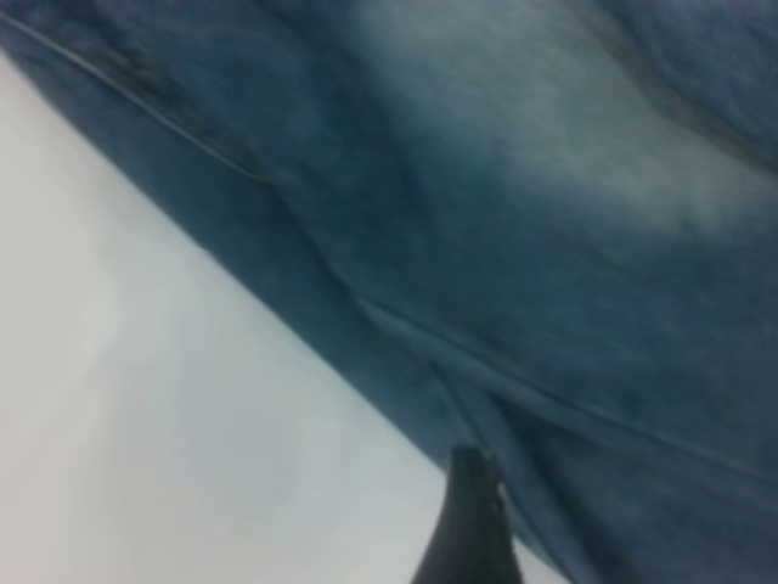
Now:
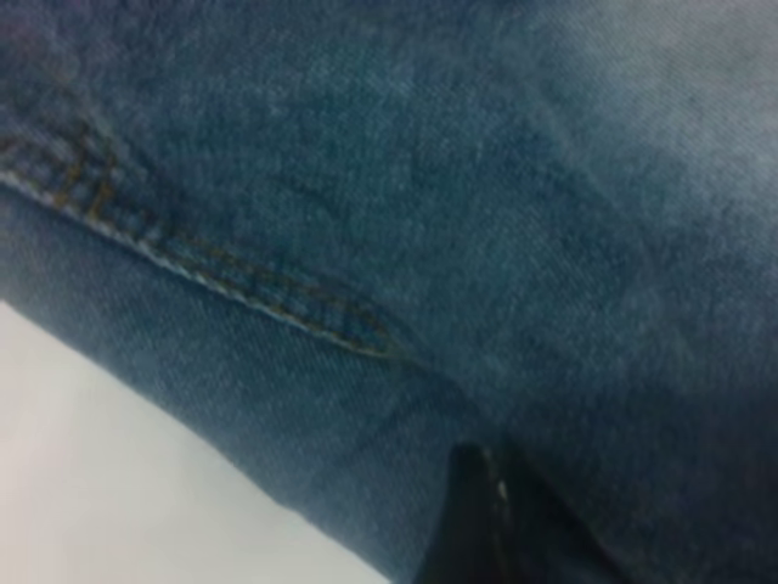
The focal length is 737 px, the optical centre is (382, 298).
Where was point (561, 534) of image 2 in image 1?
on the gripper
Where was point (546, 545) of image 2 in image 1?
on the gripper
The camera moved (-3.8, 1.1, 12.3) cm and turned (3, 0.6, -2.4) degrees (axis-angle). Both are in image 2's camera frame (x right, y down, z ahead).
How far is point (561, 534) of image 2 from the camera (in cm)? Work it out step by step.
Match in image 1: it moves with the camera, so can't triangulate
Depth by eye ≈ 9.4 cm
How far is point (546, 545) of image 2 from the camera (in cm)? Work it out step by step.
Match in image 1: it moves with the camera, so can't triangulate
Depth by eye ≈ 9.2 cm
